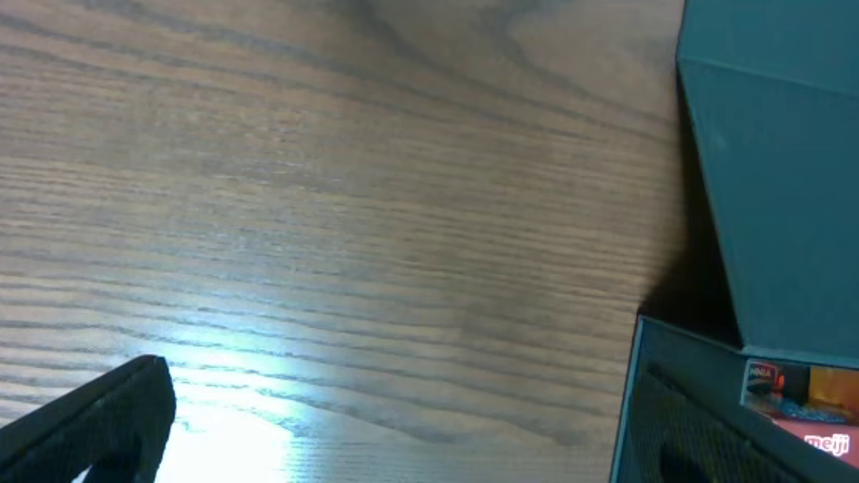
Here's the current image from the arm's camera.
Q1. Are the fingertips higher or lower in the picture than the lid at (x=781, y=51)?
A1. lower

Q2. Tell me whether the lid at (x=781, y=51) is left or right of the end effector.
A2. right

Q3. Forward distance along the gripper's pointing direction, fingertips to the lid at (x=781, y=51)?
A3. roughly 266 millimeters

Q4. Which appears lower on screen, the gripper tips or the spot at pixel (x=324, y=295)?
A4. the gripper tips

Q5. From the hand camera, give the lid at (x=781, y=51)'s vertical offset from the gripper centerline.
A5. 22 millimeters up

